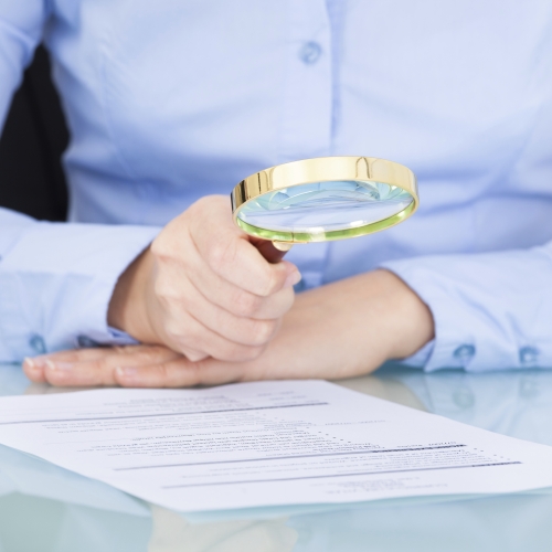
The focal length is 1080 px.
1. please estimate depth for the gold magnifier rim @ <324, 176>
About 51.3 cm
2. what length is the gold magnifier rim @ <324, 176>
About 9.0 cm
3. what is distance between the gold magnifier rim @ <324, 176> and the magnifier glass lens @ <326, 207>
About 4.7 cm
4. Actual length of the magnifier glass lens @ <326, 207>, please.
About 9.1 cm
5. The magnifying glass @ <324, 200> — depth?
About 54.9 cm
